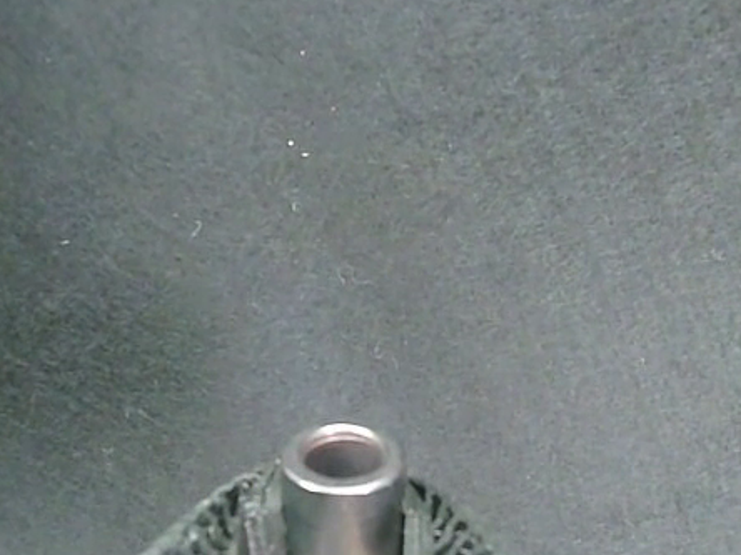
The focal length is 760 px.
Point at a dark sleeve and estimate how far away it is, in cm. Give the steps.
Pixel: (342, 542)
Edges: (287, 543), (401, 543)
Size in pixels = 401 - 287 = 114 px
Physical size ≈ 1.8 cm
Distance from the camera = focal length · physical size / size in pixels = 760 · 1.8 / 114 = 12.0 cm
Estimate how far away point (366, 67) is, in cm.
17.7
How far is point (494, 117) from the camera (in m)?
0.181
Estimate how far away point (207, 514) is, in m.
0.115
